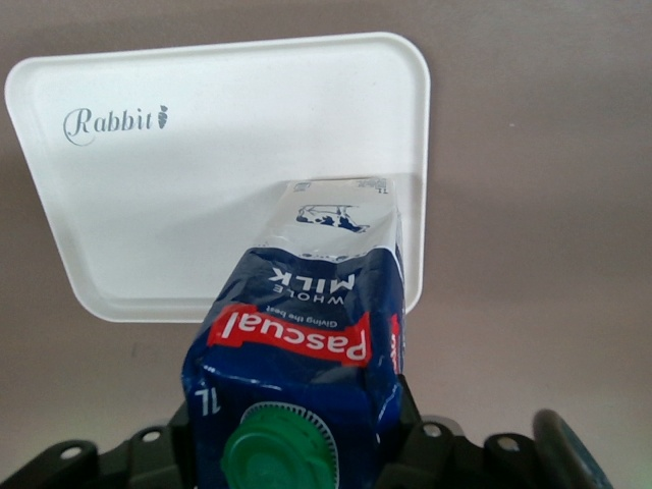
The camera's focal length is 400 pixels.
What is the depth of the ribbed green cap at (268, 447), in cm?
10.6
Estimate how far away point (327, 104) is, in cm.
26.2
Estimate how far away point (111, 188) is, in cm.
30.0
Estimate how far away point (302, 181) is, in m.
0.282
